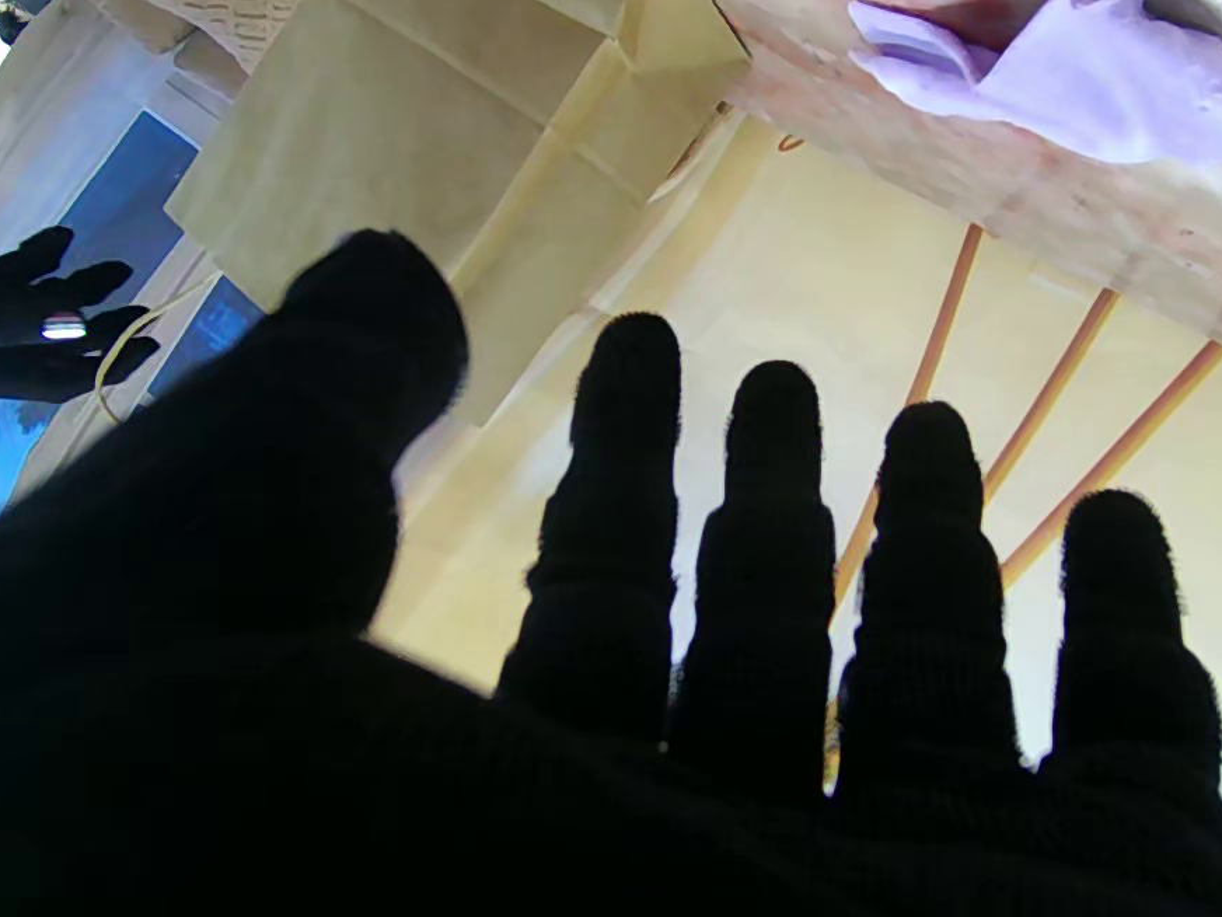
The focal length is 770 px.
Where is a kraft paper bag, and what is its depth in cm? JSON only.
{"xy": [419, 105], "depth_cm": 39.5}
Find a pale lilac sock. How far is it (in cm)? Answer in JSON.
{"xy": [1078, 79], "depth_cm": 22.3}
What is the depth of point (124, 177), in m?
0.78
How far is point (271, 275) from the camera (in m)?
0.40
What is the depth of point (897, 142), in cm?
44.5
